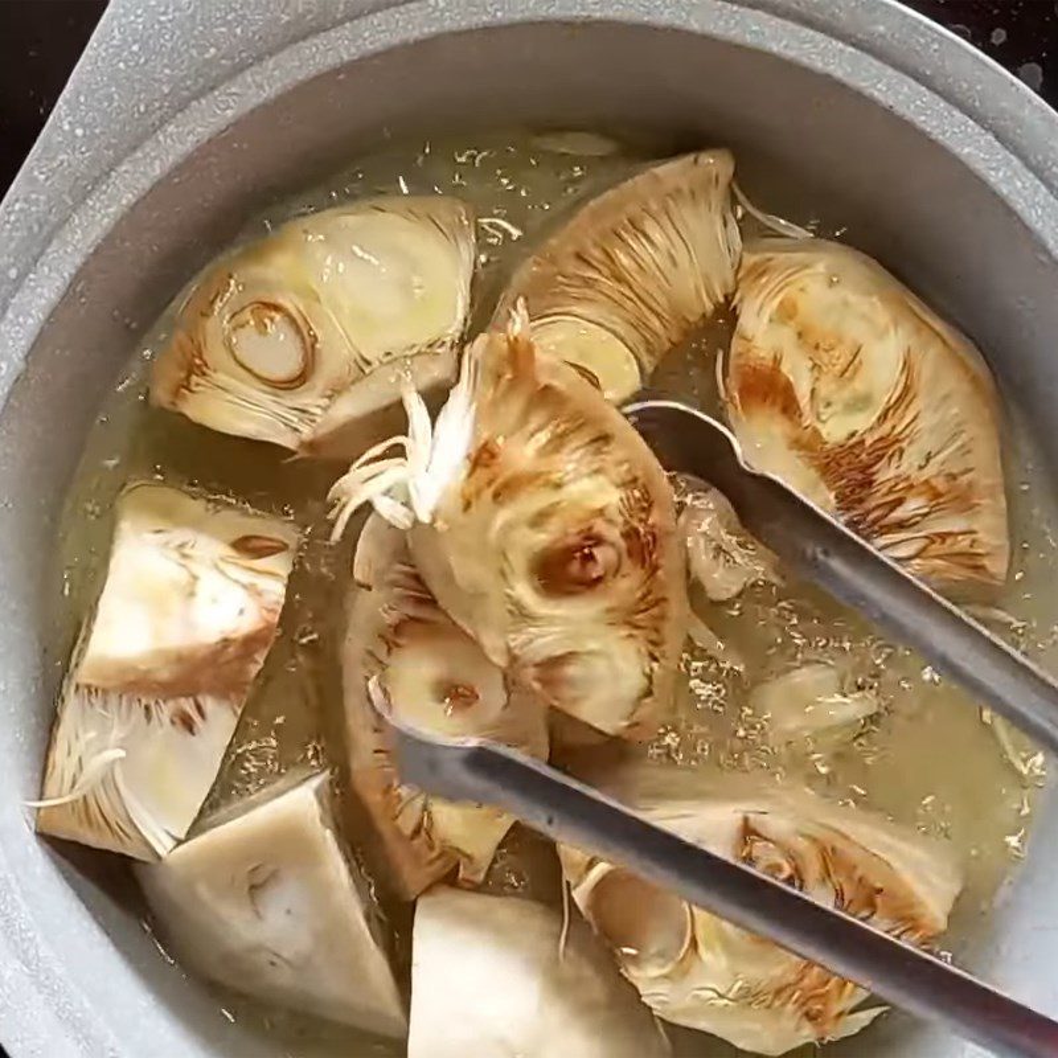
Input: Please check if the pale jackfruit chunk located at (162,669)'s width goes beyond 10 mm. Return a boolean.
Output: True
Input: Estimate the physical length of the pale jackfruit chunk located at (162,669) from the picture. Measure in millimetres.
Output: Approximately 70 mm
Input: Please tell me the depth of the pale jackfruit chunk located at (162,669) as seen from the camera. Measure in millimetres.
Output: Approximately 459 mm
